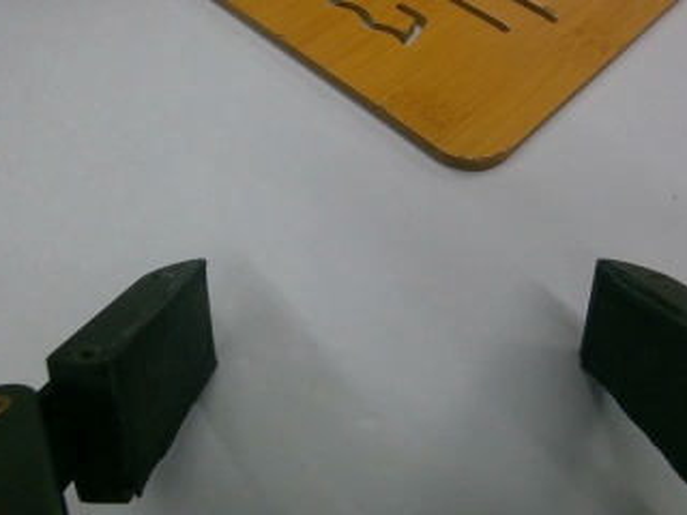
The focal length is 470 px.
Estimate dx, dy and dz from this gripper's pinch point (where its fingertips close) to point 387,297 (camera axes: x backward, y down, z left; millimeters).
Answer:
(6, 3, 3)

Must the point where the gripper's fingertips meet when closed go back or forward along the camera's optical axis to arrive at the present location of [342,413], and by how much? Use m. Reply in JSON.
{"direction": "back", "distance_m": 0.017}

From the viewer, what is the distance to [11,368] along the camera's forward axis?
102mm

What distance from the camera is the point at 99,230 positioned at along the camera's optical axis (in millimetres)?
117

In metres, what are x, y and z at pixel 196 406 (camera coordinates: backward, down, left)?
(-0.096, 0.031, 0.030)

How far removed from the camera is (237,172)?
0.405 ft

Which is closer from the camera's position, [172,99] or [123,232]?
[123,232]

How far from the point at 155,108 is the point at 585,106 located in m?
0.124

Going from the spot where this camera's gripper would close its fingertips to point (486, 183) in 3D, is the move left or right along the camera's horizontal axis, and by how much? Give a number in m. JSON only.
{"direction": "right", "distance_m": 0.025}

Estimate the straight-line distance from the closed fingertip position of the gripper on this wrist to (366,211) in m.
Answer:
0.020

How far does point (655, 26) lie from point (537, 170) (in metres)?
0.078

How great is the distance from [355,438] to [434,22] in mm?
127

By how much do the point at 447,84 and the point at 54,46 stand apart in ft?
0.407

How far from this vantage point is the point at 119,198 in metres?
0.121

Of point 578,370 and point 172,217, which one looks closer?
point 578,370

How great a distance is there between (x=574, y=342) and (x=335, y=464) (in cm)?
5.7

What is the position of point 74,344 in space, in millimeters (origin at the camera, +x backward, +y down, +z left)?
(-63, 12, 36)

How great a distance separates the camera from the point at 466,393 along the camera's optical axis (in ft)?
0.314

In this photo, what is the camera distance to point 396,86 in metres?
0.134

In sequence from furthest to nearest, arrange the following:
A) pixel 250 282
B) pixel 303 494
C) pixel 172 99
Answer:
pixel 172 99 > pixel 250 282 > pixel 303 494

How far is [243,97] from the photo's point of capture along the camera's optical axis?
0.447 feet

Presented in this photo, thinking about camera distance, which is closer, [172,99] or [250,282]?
[250,282]

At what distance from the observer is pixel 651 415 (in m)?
0.070

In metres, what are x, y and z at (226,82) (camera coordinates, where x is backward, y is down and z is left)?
(-0.140, -0.052, 0.035)

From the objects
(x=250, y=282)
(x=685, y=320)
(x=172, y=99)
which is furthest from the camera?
(x=172, y=99)

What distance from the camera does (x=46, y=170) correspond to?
0.126 metres

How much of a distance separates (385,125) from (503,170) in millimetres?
35
